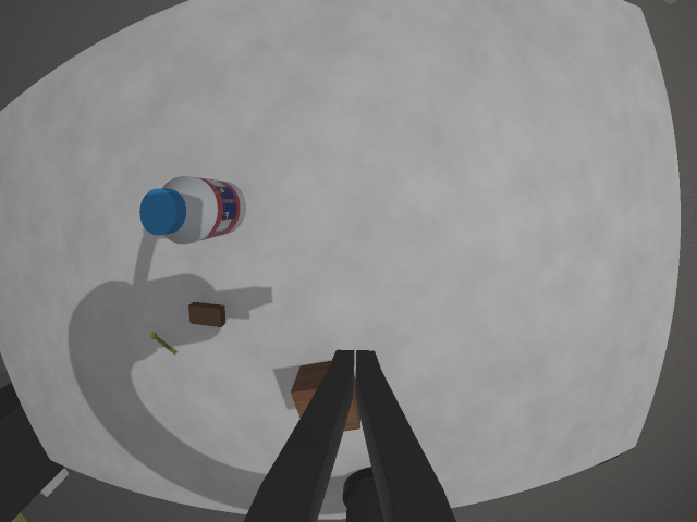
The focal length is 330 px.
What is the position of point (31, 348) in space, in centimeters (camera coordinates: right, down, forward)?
(-50.6, 14.0, 33.0)

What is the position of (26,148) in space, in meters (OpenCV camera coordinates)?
(-0.449, -0.157, 0.275)

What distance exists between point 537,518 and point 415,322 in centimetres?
182.3

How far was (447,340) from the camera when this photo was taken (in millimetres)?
296

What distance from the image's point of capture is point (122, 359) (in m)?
0.32

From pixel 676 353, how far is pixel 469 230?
1.70m

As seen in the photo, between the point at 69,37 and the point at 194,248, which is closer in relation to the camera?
the point at 194,248

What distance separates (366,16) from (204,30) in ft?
0.54

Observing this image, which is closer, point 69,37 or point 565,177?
point 565,177

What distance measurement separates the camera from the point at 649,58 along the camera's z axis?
22.6 centimetres

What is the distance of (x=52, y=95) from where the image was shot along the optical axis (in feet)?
0.86

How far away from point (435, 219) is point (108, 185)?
0.34 metres

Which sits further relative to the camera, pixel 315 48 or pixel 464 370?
pixel 464 370

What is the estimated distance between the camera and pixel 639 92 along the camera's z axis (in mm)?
238

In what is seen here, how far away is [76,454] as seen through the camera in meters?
0.37

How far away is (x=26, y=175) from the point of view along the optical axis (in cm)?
28.2

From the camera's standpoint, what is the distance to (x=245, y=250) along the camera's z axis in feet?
0.94
